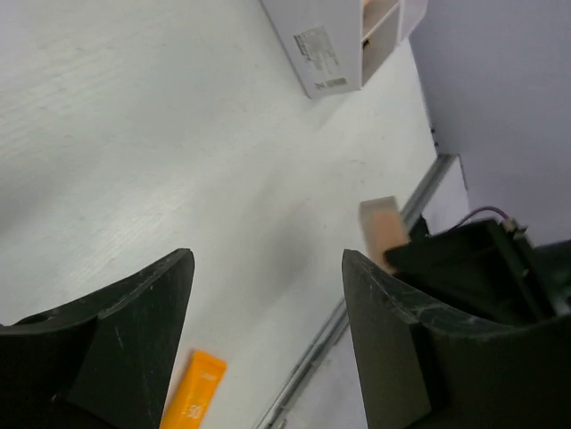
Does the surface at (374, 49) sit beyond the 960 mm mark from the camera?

No.

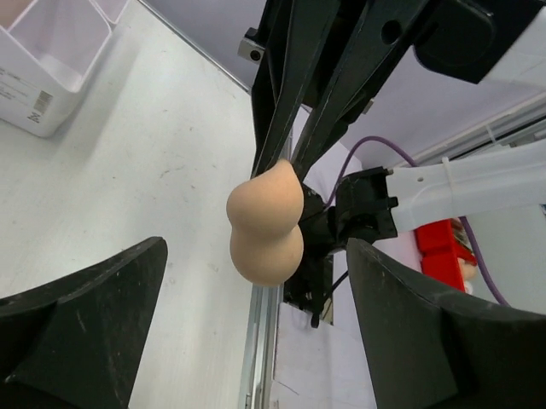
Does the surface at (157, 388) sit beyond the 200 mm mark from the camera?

Yes.

